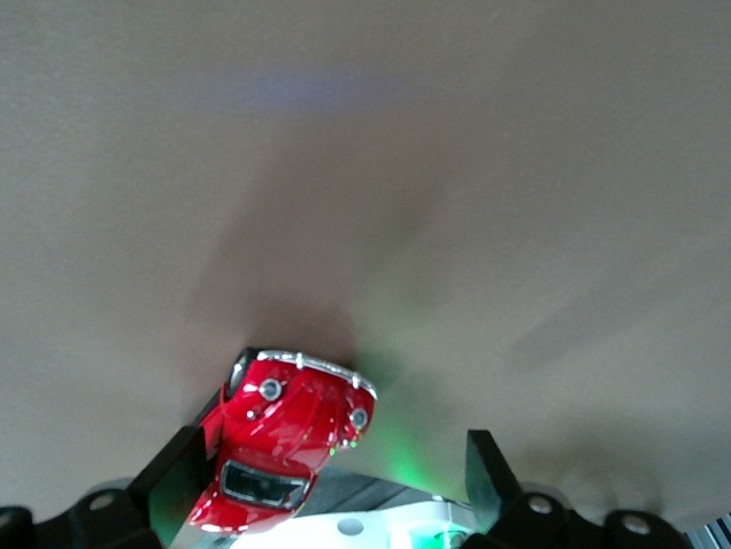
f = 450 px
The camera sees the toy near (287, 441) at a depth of 138 mm.
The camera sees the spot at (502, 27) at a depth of 89 mm.
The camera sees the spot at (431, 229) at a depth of 122 mm.
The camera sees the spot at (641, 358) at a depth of 166 mm.
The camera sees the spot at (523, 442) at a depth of 205 mm.
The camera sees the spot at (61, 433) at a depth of 184 mm.
